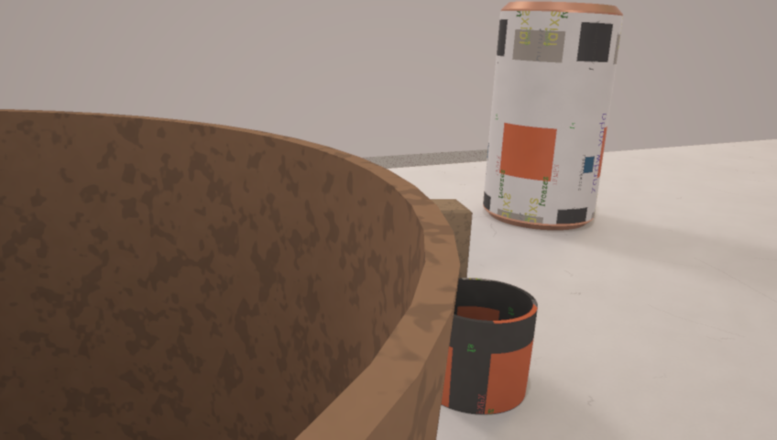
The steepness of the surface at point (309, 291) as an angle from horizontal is 87°.
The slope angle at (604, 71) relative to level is 90°.
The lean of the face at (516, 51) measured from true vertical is 0°.
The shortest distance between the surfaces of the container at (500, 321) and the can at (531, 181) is 16 cm.
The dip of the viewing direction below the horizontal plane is 17°.
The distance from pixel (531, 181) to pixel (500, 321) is 19 cm.
